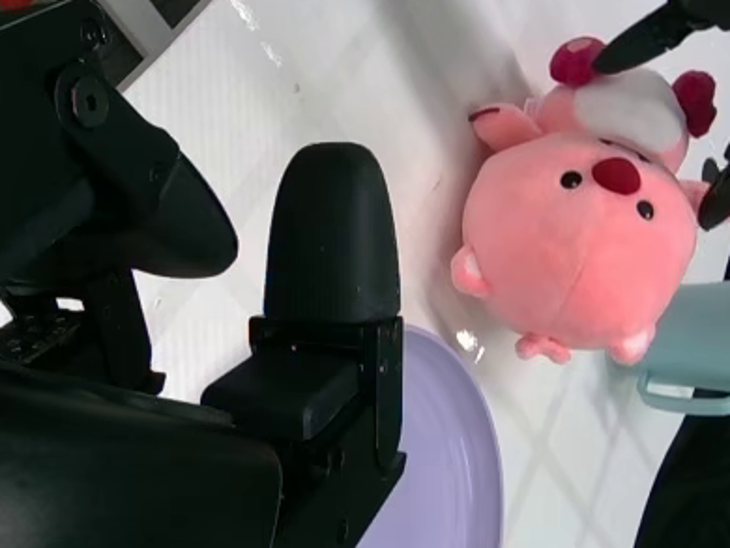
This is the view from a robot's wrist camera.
1. At what distance from the camera does the doll at <590, 230> appear?
0.381 metres
2. Could you check which is nearer to the camera, pixel <609, 12> or pixel <478, 259>?
pixel <478, 259>
3. please estimate depth for pixel <530, 352>
0.419 metres
